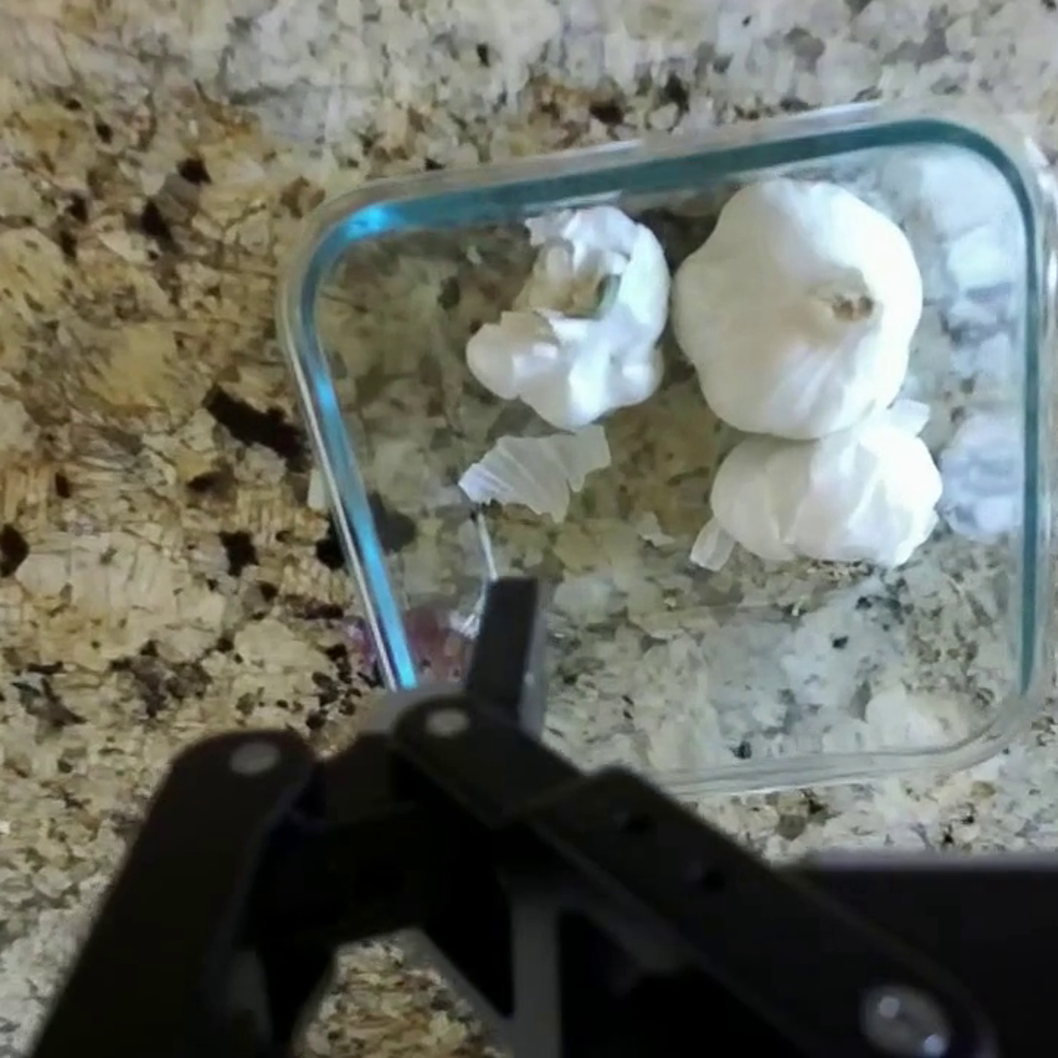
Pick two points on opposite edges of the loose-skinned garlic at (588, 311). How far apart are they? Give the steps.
Real span ≈ 5.1 cm
Endpoints: (538, 415), (632, 221)
Span in pixels = √((632 - 538)² + (415 - 221)²) = 216 px
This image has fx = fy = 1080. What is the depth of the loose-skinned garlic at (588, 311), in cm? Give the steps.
Distance = focal length × real span / span in pixels = 1080 × 5.1 / 216 = 25.5 cm
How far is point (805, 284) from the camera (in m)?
0.241
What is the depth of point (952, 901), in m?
0.091
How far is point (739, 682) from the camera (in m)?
0.343
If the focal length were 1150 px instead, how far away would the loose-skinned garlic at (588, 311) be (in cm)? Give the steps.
Distance = focal length × real span / span in pixels = 1150 × 5.1 / 216 = 27.2 cm
